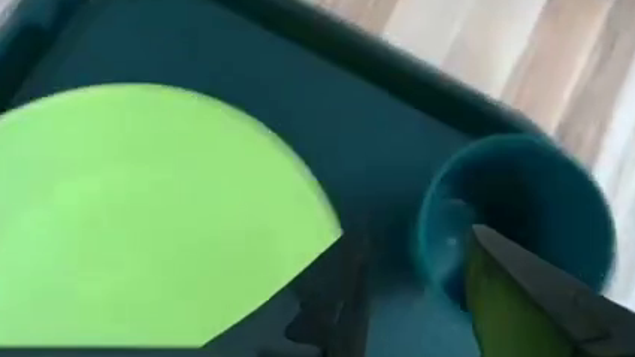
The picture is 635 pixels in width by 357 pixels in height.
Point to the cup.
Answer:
(537,224)

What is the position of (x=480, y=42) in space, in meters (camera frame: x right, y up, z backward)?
(0.112, 0.094, -0.321)

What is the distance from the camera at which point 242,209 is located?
0.294 metres

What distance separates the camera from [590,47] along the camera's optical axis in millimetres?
322

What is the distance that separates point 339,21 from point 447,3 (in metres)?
0.085

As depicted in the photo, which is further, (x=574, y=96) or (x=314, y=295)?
(x=574, y=96)

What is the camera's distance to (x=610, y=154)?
0.307 m

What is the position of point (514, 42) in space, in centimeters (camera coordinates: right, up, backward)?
(13.7, 9.5, -32.2)

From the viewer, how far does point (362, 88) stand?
31.2cm

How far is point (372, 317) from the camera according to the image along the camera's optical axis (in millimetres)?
287

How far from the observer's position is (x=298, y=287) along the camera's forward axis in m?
0.076

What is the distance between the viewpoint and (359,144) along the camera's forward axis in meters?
0.306

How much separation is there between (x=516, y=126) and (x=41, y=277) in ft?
0.958

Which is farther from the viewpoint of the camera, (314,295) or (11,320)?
(11,320)

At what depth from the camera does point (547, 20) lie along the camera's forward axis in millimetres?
326

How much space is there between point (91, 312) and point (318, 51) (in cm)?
20.4

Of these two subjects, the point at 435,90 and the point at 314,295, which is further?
the point at 435,90

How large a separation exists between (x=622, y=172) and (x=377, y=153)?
167 mm
